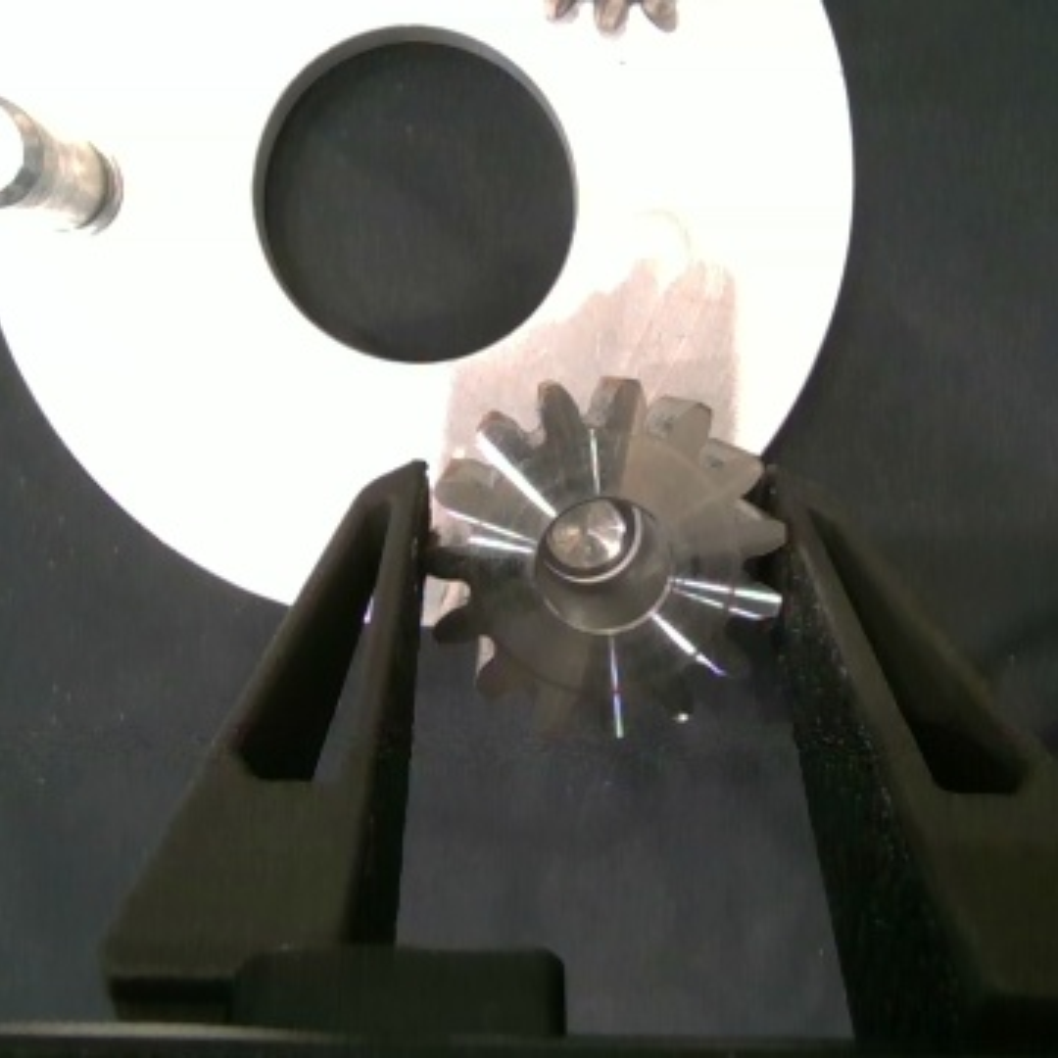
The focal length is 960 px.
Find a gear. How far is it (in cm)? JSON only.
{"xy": [606, 527], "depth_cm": 10.7}
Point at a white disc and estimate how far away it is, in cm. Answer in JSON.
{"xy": [227, 415], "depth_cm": 15.3}
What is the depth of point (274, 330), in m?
0.152
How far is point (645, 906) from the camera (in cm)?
18.0
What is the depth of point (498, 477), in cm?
10.6
